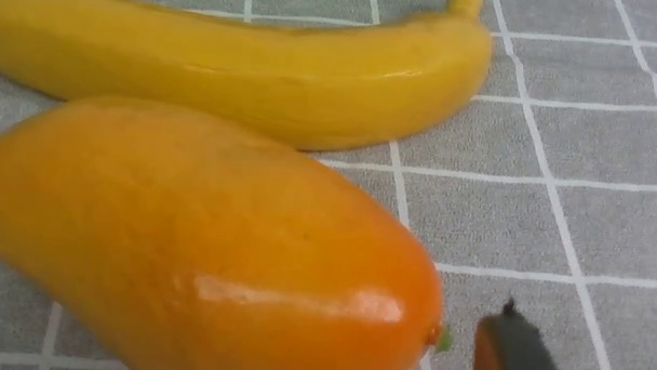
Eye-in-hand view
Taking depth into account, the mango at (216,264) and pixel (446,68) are 130 millimeters apart.
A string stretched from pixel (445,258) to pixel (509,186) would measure 38 millimeters.
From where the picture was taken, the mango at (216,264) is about 198 millimeters away.
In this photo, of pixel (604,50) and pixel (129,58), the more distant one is pixel (604,50).
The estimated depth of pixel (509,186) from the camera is 305 millimeters.
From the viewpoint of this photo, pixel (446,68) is 302 millimeters away.
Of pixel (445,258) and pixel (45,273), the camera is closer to pixel (45,273).
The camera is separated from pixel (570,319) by 272 millimeters.
